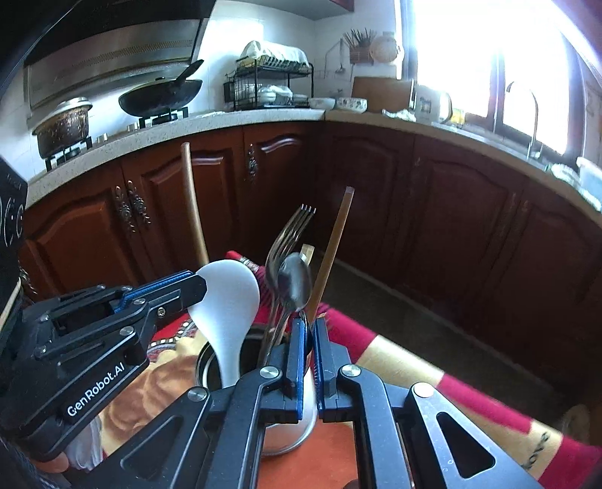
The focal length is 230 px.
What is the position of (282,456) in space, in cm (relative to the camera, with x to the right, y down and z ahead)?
(-2.2, 20.1, 18.6)

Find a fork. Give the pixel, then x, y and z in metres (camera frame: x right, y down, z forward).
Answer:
[290,233], at (-0.009, -0.023, 0.157)

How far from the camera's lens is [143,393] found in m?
0.227

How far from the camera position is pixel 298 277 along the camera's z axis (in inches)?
5.80

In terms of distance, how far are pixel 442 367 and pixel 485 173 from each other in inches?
28.35

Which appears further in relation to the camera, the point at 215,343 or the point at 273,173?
the point at 273,173

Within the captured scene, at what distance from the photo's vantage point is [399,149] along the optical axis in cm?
69.5

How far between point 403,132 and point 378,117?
10.7 cm

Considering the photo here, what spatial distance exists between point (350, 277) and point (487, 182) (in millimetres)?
779

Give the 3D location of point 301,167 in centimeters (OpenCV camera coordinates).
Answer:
(-0.6, -41.6, 90.9)

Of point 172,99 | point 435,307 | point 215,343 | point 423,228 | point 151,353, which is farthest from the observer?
point 435,307

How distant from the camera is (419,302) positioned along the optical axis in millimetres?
941

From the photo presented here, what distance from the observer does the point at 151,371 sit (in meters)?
0.258

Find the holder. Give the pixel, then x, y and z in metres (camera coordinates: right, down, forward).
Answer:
[205,363], at (-0.076, 0.075, 0.159)

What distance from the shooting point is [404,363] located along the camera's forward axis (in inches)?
8.70

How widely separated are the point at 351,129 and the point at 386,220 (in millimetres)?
393

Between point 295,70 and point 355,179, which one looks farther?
point 295,70

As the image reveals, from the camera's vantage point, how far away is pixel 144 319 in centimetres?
8.9

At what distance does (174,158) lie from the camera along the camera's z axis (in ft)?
1.722

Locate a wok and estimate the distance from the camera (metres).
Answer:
(162,94), 0.486 metres
